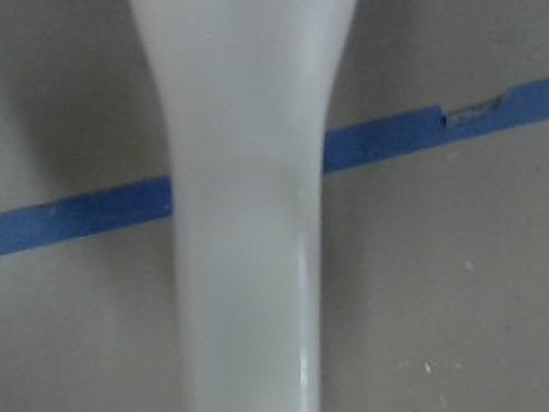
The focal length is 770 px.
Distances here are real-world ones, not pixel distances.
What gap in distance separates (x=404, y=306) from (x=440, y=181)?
0.04 metres

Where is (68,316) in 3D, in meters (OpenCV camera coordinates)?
(-0.049, 0.026, 0.178)

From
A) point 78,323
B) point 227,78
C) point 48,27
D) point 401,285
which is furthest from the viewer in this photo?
point 401,285

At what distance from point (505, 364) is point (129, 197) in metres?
0.12

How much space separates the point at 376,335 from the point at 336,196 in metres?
0.04

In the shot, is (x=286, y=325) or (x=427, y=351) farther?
(x=427, y=351)

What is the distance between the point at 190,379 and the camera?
125 millimetres

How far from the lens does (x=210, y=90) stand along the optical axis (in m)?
0.12

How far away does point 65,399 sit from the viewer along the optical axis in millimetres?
186

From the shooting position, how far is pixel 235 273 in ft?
0.39

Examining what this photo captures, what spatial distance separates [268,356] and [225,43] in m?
0.05

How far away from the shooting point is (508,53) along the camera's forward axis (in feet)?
0.60

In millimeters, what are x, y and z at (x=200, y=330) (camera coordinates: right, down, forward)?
(-12, 20, 122)

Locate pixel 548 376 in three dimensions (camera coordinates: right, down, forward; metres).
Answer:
(0.078, 0.049, 0.227)

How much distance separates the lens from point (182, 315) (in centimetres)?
12.6

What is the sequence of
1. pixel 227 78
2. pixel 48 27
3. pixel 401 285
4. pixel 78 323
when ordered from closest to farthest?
1. pixel 227 78
2. pixel 48 27
3. pixel 78 323
4. pixel 401 285

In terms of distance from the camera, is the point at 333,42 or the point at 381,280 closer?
the point at 333,42

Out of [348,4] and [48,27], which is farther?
[48,27]

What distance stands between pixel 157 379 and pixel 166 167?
5.7 cm

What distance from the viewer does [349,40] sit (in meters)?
0.17

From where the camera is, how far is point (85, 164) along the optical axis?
0.17 metres

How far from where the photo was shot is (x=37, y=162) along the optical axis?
0.16 m
